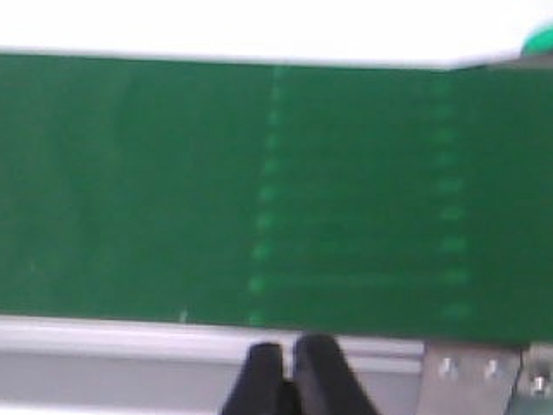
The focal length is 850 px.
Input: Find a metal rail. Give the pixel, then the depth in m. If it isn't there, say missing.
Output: column 2, row 334, 0.317 m
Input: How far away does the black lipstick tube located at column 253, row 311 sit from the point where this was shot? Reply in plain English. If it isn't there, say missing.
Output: missing
